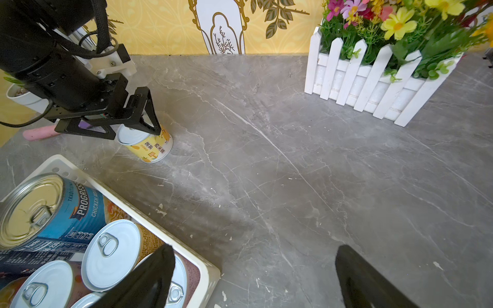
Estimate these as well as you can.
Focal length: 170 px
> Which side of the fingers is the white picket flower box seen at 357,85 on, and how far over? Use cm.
19.2cm right
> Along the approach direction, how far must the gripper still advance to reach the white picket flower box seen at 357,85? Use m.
0.282m
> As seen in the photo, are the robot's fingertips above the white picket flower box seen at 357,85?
no
